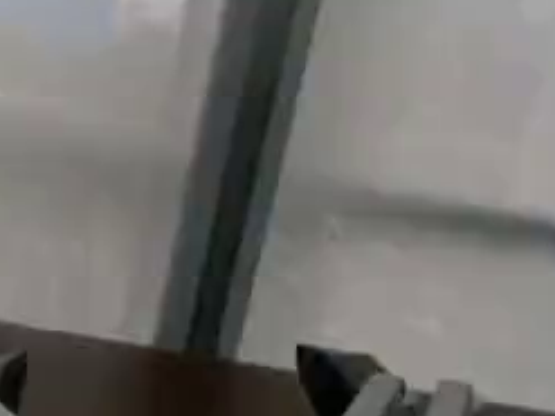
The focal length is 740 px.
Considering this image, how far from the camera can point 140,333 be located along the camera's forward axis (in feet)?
2.75

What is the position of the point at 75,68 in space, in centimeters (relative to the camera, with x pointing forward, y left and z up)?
(75.1, 21.1, 14.6)

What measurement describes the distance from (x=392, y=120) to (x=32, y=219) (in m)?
0.41

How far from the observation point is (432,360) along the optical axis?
93.3 cm

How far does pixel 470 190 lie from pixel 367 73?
18.1 centimetres

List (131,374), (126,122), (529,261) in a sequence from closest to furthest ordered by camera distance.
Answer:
(131,374)
(126,122)
(529,261)

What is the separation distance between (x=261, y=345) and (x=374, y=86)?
1.058 ft

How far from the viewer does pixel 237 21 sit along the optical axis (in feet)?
2.58

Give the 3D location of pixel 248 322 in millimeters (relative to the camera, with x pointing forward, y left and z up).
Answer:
(884, 37, -134)

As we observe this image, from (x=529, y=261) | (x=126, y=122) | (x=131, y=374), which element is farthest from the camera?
(x=529, y=261)

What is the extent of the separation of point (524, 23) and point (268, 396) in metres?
0.51

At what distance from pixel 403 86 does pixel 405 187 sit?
0.373 feet

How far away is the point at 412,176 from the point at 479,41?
160 mm

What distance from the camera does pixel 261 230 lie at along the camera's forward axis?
2.762 feet

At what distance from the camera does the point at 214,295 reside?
0.84 m

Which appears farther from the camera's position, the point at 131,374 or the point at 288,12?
the point at 288,12

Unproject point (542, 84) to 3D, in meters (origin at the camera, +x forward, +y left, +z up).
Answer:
(0.876, -0.282, 0.136)

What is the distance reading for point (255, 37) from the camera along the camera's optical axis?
0.79 metres

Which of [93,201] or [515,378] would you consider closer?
[93,201]

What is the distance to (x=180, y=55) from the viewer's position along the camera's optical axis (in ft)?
2.55

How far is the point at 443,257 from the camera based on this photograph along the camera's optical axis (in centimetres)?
90.4

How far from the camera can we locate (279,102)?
0.82 metres
